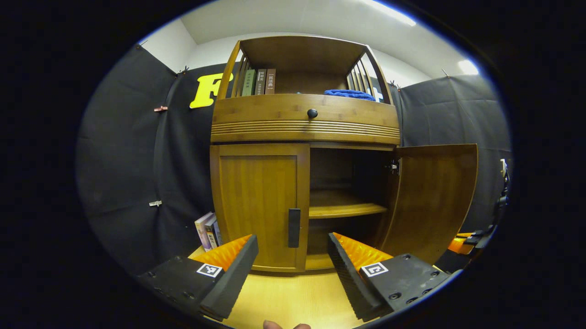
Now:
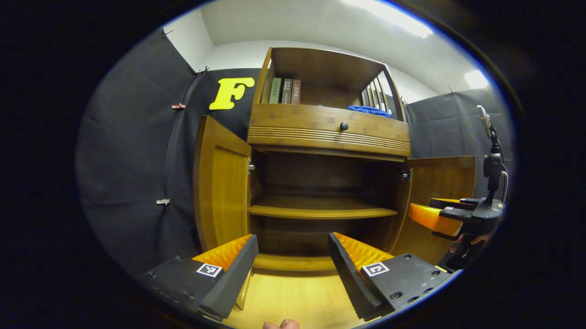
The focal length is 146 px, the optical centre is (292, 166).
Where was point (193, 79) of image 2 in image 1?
[174, 80]
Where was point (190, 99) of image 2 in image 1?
[172, 100]
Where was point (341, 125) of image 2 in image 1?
[309, 112]
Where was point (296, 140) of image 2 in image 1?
[259, 134]
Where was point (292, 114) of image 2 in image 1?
[254, 105]
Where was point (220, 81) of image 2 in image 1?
[200, 79]
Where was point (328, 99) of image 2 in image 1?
[310, 86]
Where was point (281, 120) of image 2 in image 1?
[242, 114]
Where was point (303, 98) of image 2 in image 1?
[279, 87]
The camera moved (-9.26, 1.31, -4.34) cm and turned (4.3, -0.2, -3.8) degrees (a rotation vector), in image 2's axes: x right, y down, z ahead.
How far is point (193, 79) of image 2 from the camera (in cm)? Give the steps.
Match in image 1: (174, 80)
Lens distortion: too large to triangulate
Depth ≈ 80.2 cm
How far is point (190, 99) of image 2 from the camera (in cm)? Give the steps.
Match in image 1: (172, 100)
Lens distortion: too large to triangulate
Depth ≈ 79.4 cm
